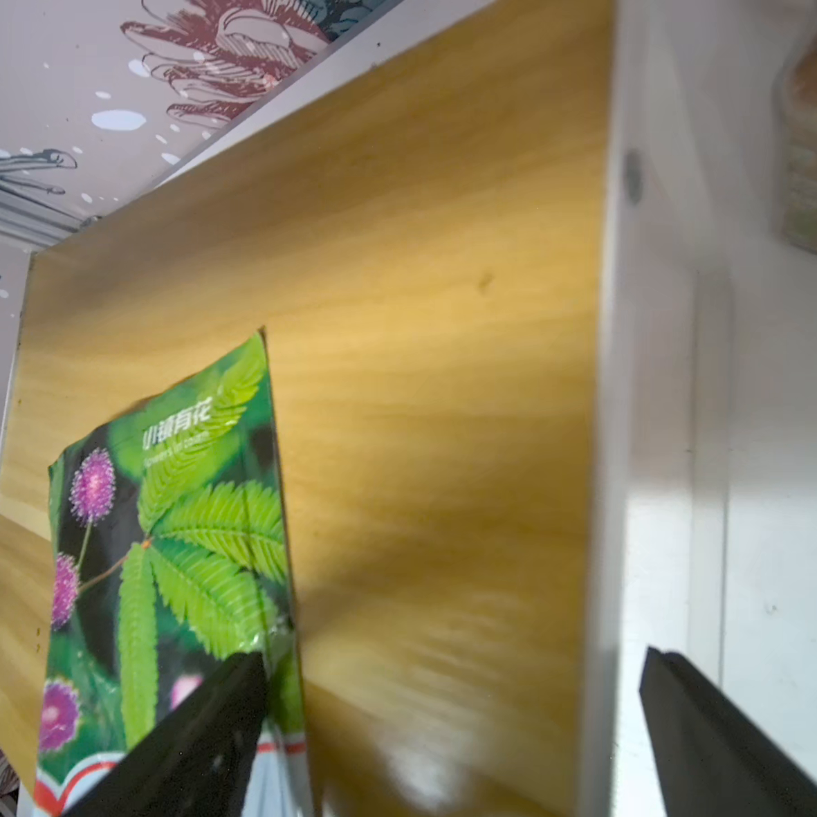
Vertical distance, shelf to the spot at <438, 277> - 0 mm
